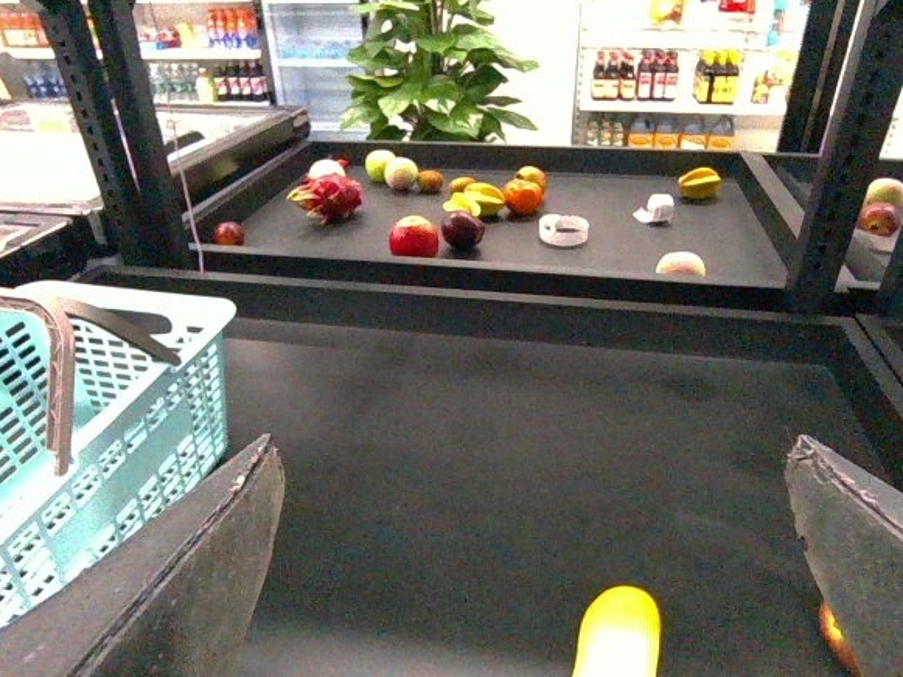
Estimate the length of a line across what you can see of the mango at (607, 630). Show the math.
True span ~ 6.6 cm
Edges: (578, 630), (661, 630)
Apparent span = 661 - 578 = 83 px
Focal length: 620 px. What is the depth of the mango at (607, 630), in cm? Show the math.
Distance from the camera = focal length * true span / apparent span = 620 * 6.6 / 83 = 49.3 cm
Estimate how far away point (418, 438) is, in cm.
74.7
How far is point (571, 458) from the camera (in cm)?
71.4
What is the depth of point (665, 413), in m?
0.780
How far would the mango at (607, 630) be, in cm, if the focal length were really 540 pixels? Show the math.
Distance from the camera = focal length * true span / apparent span = 540 * 6.6 / 83 = 42.9 cm
